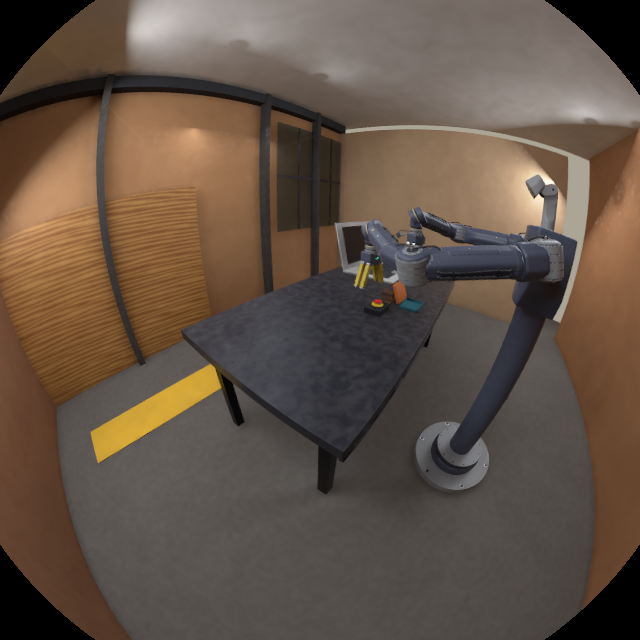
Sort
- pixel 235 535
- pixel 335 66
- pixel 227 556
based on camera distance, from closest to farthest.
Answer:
pixel 227 556 → pixel 235 535 → pixel 335 66

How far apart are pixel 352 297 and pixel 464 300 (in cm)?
266.5

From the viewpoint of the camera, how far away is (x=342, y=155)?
11.304 ft

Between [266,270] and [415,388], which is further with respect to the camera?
[266,270]

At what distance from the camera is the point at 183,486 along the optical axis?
96.4 cm

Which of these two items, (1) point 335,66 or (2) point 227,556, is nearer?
(2) point 227,556

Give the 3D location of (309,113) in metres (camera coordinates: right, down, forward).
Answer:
(-0.151, -2.975, 2.477)

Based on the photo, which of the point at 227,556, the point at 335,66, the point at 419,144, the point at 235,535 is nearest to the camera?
the point at 227,556

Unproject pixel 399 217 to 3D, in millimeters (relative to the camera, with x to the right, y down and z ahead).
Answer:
(1262, -1627, 3357)

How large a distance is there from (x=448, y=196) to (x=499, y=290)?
1.571m

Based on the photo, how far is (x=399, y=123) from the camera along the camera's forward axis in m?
2.702

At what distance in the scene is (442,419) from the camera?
4.802 feet

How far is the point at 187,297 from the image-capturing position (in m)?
2.232

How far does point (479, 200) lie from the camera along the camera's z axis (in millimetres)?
2483

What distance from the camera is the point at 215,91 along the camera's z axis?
1.435m

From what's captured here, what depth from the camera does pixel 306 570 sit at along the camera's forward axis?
0.640 m

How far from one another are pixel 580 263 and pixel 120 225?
540.8cm

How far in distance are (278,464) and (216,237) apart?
90.74 inches

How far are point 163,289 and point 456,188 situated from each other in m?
3.910

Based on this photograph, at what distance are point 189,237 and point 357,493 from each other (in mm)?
2550

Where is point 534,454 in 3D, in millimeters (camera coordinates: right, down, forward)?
(1573, 986, 1006)

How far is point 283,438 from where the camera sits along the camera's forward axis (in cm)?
137.0

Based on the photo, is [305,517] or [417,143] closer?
[305,517]
